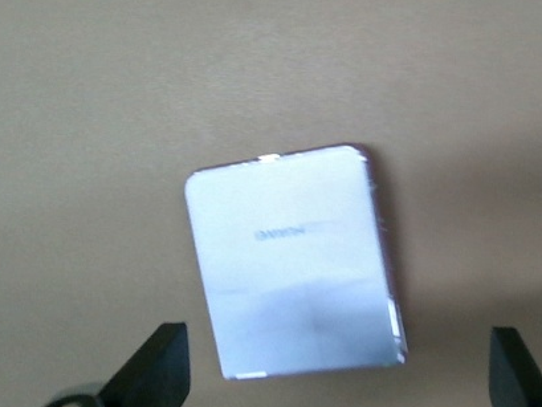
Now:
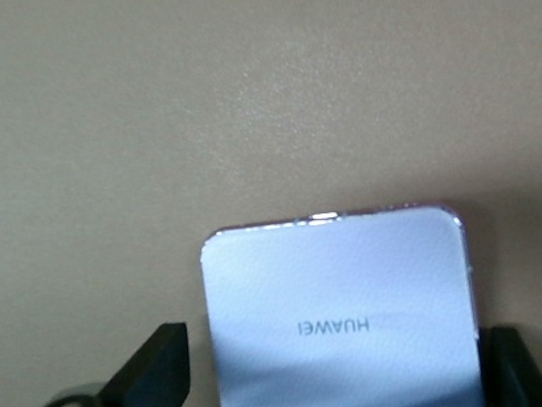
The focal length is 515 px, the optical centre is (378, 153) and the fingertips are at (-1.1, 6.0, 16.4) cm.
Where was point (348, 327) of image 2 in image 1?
[290, 233]
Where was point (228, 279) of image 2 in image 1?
[205, 205]
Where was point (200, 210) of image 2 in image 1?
[183, 158]
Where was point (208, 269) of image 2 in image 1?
[190, 198]
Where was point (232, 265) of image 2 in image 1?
[207, 195]
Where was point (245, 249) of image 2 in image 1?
[216, 183]
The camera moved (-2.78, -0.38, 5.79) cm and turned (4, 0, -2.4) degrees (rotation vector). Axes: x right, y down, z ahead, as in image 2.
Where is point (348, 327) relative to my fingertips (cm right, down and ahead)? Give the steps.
Same point in image 1: (290, 233)
Lens distortion: small
Corrected for the turn = (290, 233) rotated by (-4, 0, 2.4) degrees = (285, 266)
Shift in x = 285 − 348 = -63 px
Pixels from centre = 285 − 378 = -93 px
Depth = (focal length × move right − pixels from centre × move ahead) / shift = (515 × (-2.78) − (-93) × 5.79) / (-63) = (-1431.7 − (-538.47)) / (-63) = -893.23 / (-63) = 14.2 cm
Right of the camera = (x − centre x) × depth / focal length = (348 − 378) × 14.2 / 515 = -0.8 cm
Down from the camera = (y − centre y) × depth / focal length = (327 − 153) × 14.2 / 515 = 4.8 cm
Offset = (right, down, depth) − fingertips = (-0.8, 4.8, 14.2) − (-1.1, 6.0, 16.4) = (0.3, -1.2, -2.2) cm
Between the fingers? maybe
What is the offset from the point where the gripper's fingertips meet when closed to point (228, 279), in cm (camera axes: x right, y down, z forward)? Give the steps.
Same point in image 1: (205, 205)
Lens distortion: small
Corrected for the turn = (205, 205) rotated by (-4, 0, 2.4) degrees = (201, 234)
Shift in y = 234 − 279 = -45 px
Pixels from centre = 234 − 153 = 81 px
Depth = (focal length × move down − pixels from centre × move ahead) / shift = (515 × (-0.38) − 81 × 5.79) / (-45) = (-195.7 − 468.99) / (-45) = -664.69 / (-45) = 14.8 cm
Right of the camera = (x − centre x) × depth / focal length = (228 − 378) × 14.8 / 515 = -4.3 cm
Down from the camera = (y − centre y) × depth / focal length = (279 − 153) × 14.8 / 515 = 3.6 cm
Offset = (right, down, depth) − fingertips = (-4.3, 3.6, 14.8) − (-1.1, 6.0, 16.4) = (-3.2, -2.4, -1.6) cm
Between the fingers? no
